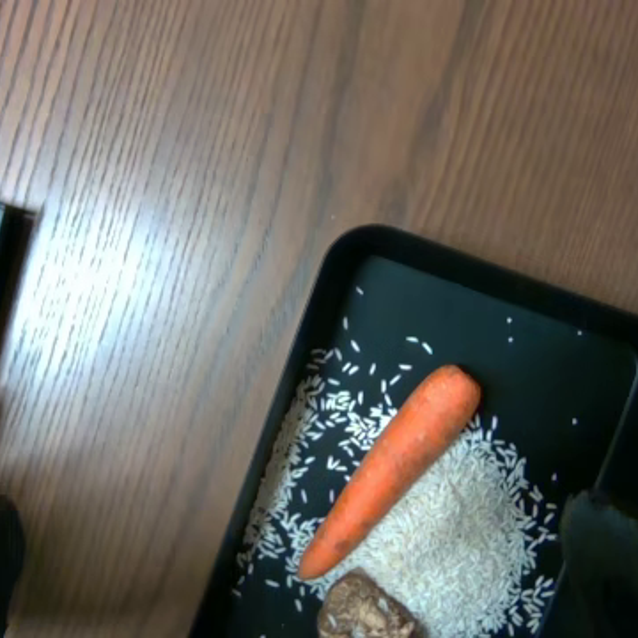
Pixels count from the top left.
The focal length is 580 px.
How wide does the hand have to open to take the carrot? roughly 2.6 cm
How long is the carrot, measured along its longest visible side? roughly 13.6 cm
Estimate how far the carrot at (424, 427) lies from the black tray at (614, 369) in the physical scene. roughly 10.9 cm
